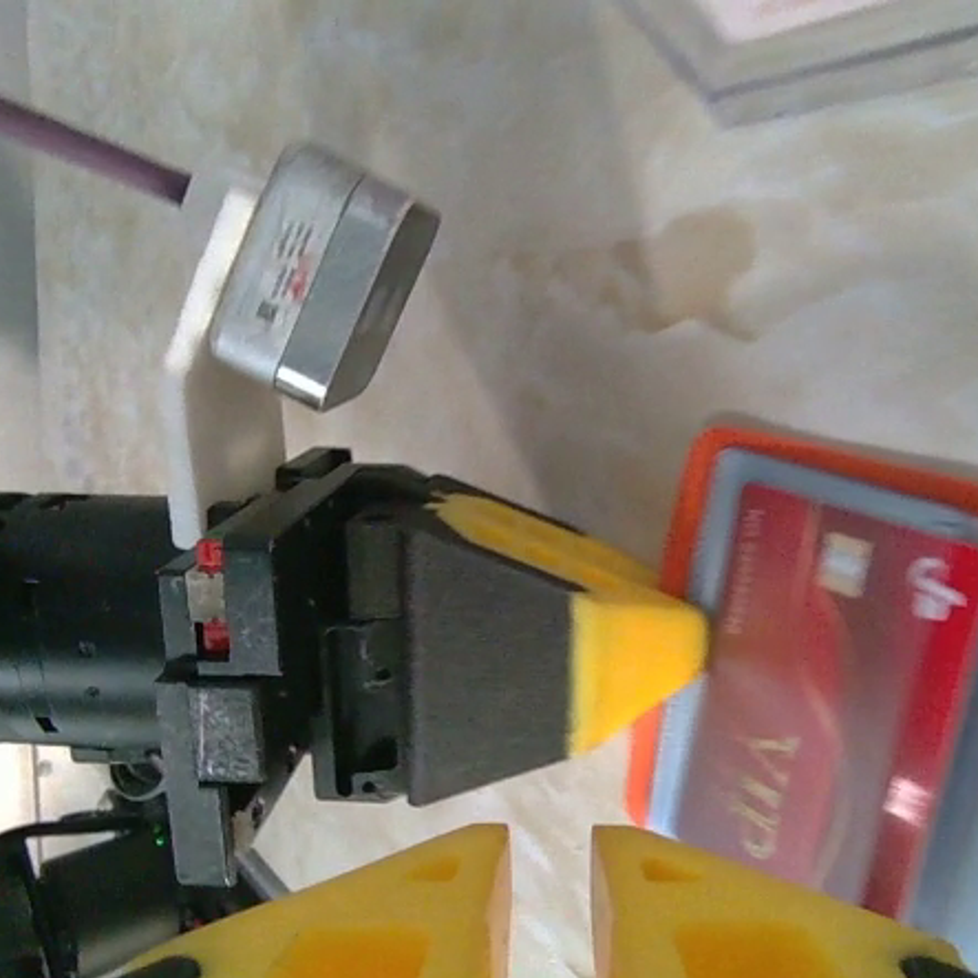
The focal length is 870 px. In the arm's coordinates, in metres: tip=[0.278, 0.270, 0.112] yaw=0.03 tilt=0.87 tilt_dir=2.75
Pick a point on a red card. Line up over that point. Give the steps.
Red card: at (835, 685)
Where the gripper would land: (914, 695)
Error right in the picture ≈ -0.016 m
Error up in the picture ≈ -0.003 m
Picture right, in the arm's axes = (cos(yaw), sin(yaw)) = (cos(0.03), sin(0.03)) = (1.000, 0.030)
Picture up, in the arm's axes = (-sin(yaw), cos(yaw)) = (-0.030, 1.000)
Move = error right × picture right + error up × picture up = -0.016 × (1.000, 0.030) + (-0.003) × (-0.030, 1.000) = (-0.016, -0.003) m
Target = tip + move = (0.278, 0.270) + (-0.016, -0.003) = (0.262, 0.267) m
Length of the move = √((-0.016)² + (-0.003)²) = 0.016 m
Lined up already (within 0.02 m)? 0.016 < 0.02, so yes
